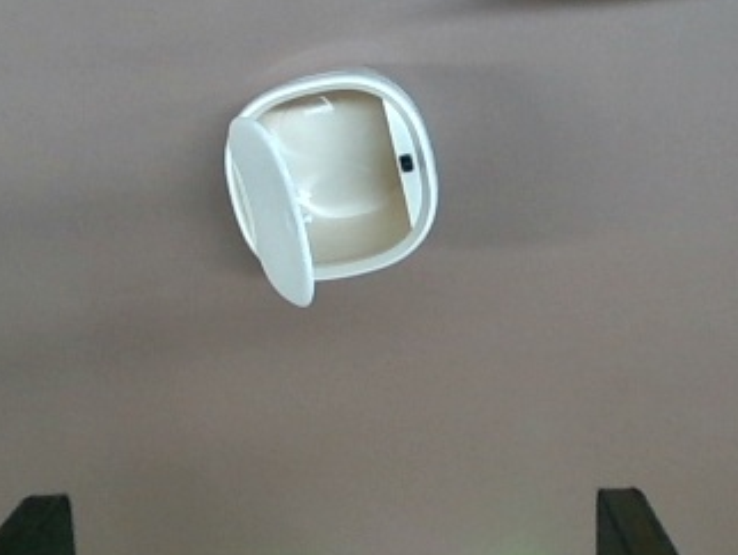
[request] I'd like the distance from the camera to the surface at x=338, y=76.
[reply] 55.8 cm
[request] How far does the camera sit from the surface at x=33, y=349?
[reply] 76.0 cm
[request] Please compute the straight-line distance between the surface at x=241, y=267 and the surface at x=338, y=76.
[reply] 22.8 cm
[request] What's the z-distance of the surface at x=145, y=296 from the camera?
[reply] 74.3 cm
[request] Estimate depth: the surface at x=406, y=150.
[reply] 56.2 cm
[request] What's the distance to the surface at x=241, y=267 from the camera position?
[reply] 73.3 cm
[request] how far apart the surface at x=668, y=395 and the surface at x=406, y=150
[reply] 35.3 cm
